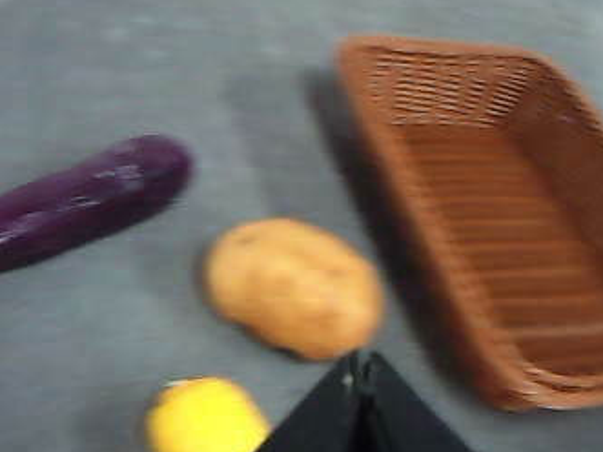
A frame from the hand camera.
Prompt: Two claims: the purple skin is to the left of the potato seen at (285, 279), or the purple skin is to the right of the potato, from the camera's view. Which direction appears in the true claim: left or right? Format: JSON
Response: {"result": "left"}

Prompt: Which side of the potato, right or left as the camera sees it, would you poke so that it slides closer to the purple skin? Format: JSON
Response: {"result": "right"}

